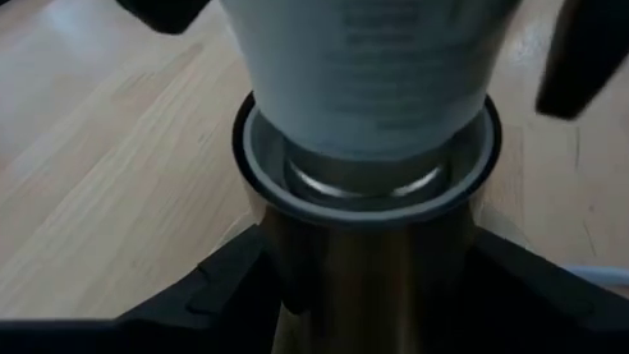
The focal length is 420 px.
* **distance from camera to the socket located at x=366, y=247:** 64 mm
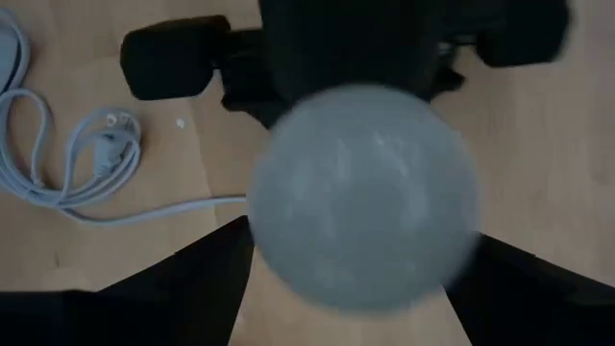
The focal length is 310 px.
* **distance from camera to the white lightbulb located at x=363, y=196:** 74 mm
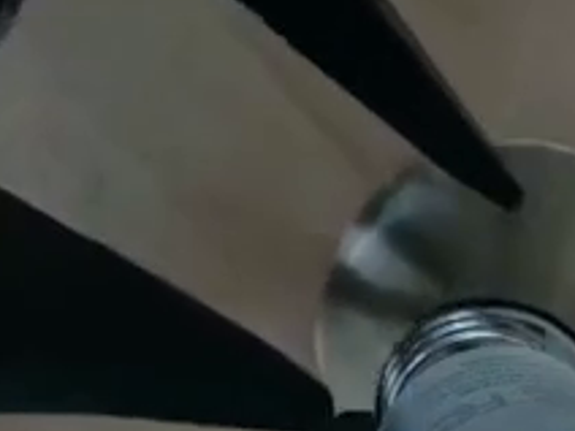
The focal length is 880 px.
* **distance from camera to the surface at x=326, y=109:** 229 mm
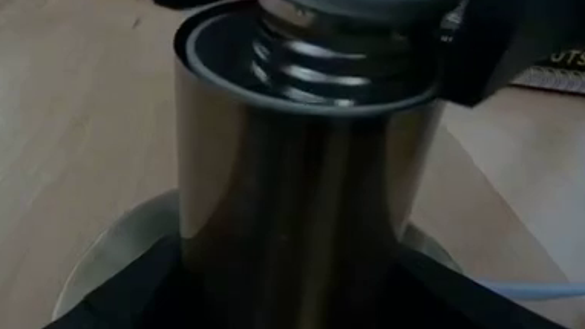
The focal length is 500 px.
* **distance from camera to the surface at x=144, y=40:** 306 mm
